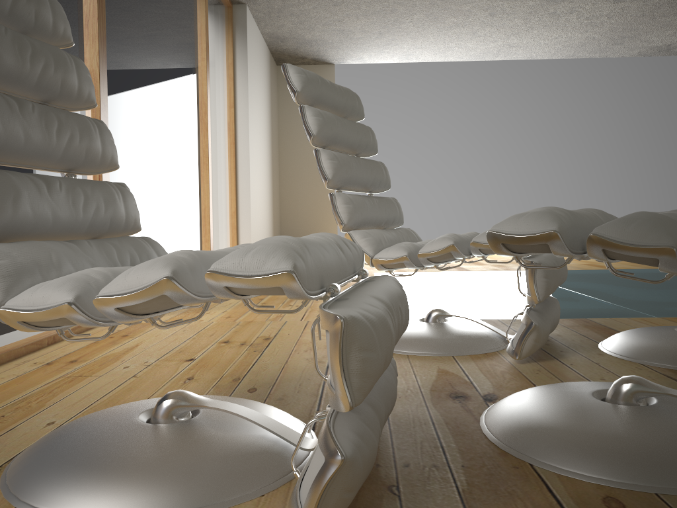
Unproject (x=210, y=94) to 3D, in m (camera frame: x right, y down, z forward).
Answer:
(-1.00, -1.11, 4.59)

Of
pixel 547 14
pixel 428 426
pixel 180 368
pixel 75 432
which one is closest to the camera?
pixel 75 432

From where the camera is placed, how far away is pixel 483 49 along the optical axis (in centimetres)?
693

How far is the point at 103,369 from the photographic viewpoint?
171 centimetres

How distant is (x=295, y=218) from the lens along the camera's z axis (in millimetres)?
7531

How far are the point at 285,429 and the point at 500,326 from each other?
1454 millimetres

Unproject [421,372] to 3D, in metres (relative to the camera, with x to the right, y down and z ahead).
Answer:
(0.23, 0.38, 1.62)

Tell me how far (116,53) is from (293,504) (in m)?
2.53

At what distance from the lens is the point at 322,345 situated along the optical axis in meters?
2.00

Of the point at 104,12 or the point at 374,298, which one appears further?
the point at 104,12

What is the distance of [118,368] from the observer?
172 centimetres

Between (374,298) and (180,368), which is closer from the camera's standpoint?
(374,298)

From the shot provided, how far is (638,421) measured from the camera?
103cm

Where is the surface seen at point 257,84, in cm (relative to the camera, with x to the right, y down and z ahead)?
(-82, -154, 594)

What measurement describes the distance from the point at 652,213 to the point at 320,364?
1032 mm

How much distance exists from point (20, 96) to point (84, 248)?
1.30ft

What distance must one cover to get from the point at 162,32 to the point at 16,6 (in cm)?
238

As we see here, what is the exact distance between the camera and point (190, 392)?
109 cm

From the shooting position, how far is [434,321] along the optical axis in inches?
80.5

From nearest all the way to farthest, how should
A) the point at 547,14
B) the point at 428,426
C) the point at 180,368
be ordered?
the point at 428,426 < the point at 180,368 < the point at 547,14

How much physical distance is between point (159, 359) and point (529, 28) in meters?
5.71

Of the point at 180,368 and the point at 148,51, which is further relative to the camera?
the point at 148,51

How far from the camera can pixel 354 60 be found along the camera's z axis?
7.32 metres
